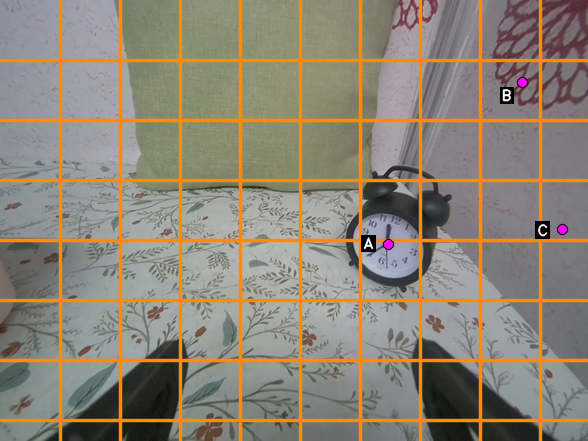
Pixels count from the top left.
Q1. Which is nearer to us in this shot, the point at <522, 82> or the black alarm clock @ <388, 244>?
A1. The black alarm clock @ <388, 244>

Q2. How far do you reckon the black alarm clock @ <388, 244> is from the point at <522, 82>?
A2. 28.3 centimeters

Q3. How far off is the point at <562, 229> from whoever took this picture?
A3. 27.0 centimeters

